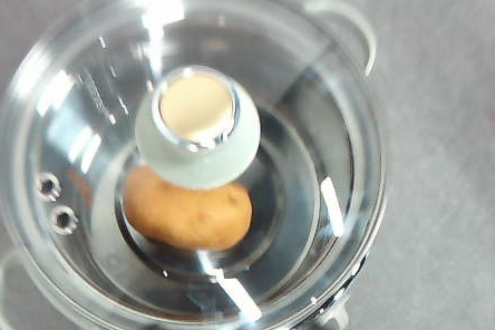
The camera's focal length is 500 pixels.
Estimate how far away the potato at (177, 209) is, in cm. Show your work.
Real size ≈ 9.2 cm
Endpoints: (124, 200), (250, 223)
Size in pixels = √((250 − 124)² + (223 − 200)²) = 128 px
Distance from the camera = focal length × real size / size in pixels = 500 × 9.2 / 128 = 35.9 cm
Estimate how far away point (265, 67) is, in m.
0.364
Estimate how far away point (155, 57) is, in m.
0.353
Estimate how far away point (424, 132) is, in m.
0.480
